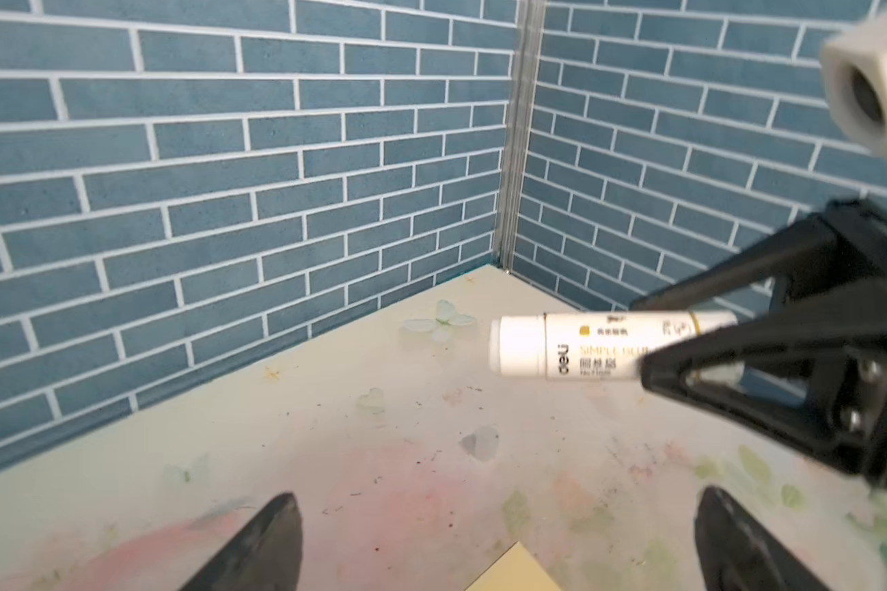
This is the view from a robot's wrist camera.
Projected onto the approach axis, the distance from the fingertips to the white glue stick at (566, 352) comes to 7.5 cm.
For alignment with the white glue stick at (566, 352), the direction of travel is right.
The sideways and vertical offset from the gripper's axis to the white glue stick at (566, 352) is 2.9 cm to the right and 2.4 cm down.
